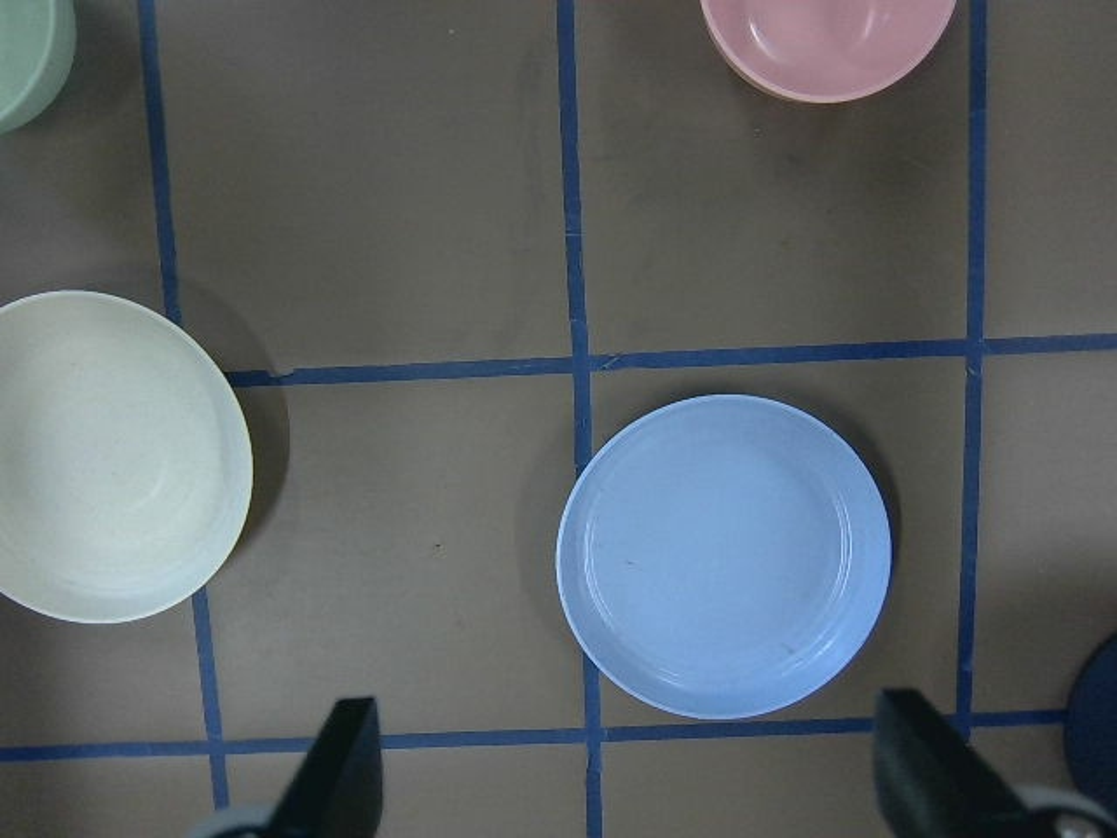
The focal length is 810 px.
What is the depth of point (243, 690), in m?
0.517
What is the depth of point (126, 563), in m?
0.496
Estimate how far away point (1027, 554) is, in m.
0.500
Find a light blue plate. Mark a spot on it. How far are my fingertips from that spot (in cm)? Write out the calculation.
Where the fingertips would meet: at (621, 711), depth ≈ 16.0 cm
Light blue plate: at (726, 556), depth ≈ 49.9 cm
Forward = object depth − fingertip depth = 49.9 − 16.0 = 33.9 cm
Right of the fingertips ≈ 8.9 cm
Down from the fingertips ≈ 2.7 cm
Total distance = √(forward² + right² + down²) = √(33.9² + 8.9² + 2.7²) = 35.2 cm
